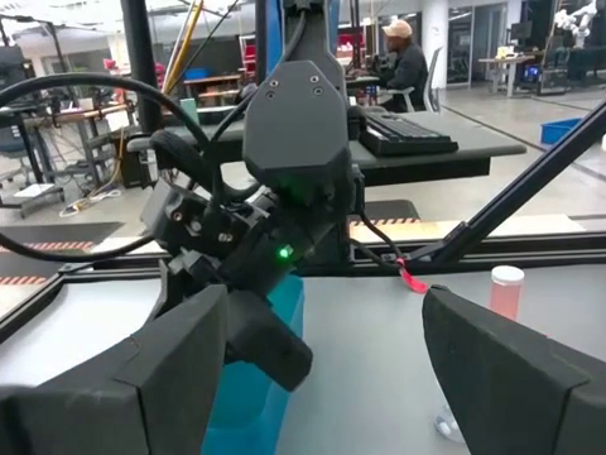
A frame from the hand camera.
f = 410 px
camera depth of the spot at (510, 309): 37.2 centimetres
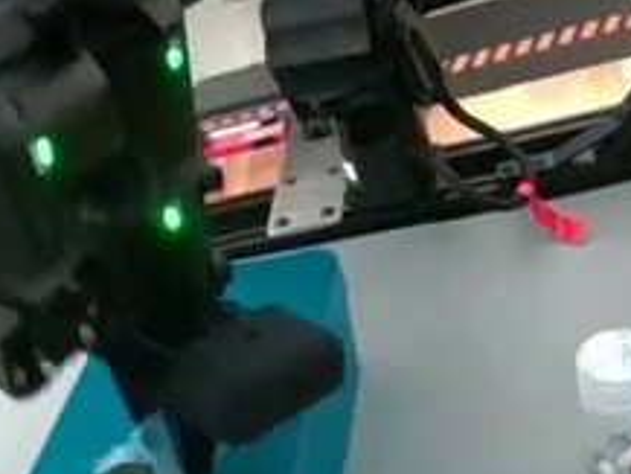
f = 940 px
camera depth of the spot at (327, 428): 40.7 centimetres
